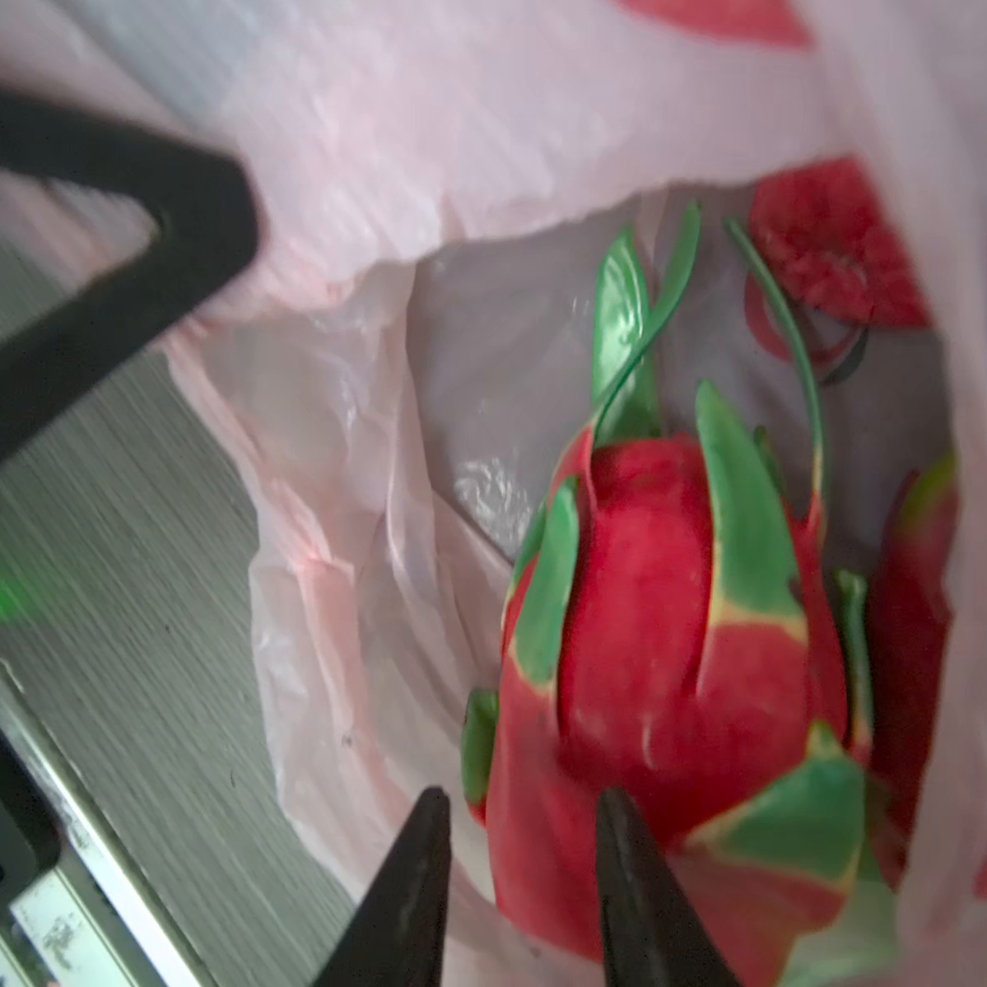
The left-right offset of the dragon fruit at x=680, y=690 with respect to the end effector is 2.3cm right.
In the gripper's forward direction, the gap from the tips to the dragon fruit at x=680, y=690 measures 0.9cm.
